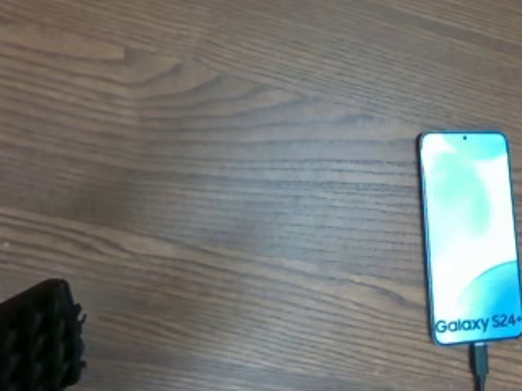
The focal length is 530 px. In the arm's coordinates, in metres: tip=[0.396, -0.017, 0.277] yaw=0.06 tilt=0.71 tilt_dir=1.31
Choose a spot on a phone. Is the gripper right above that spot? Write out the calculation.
Phone: at (465, 157)
Going straight down, the gripper lands at: (223, 255)
Offset right in the image ~ 0.180 m
Offset up in the image ~ 0.074 m
Image right, in the arm's axes = (cos(yaw), sin(yaw)) = (cos(0.06), sin(0.06)) = (0.998, 0.060)
Image up, in the arm's axes = (-sin(yaw), cos(yaw)) = (-0.060, 0.998)
Move = offset right * image right + offset up * image up = 0.180 * (0.998, 0.060) + 0.074 * (-0.060, 0.998) = (0.175, 0.085) m
New position = tip + move = (0.396, -0.017) + (0.175, 0.085) = (0.571, 0.068) m
Length of the move = sqrt(0.175**2 + 0.085**2) = 0.195 m
Lined up (within 0.02 m)? 0.195 >= 0.02, so no
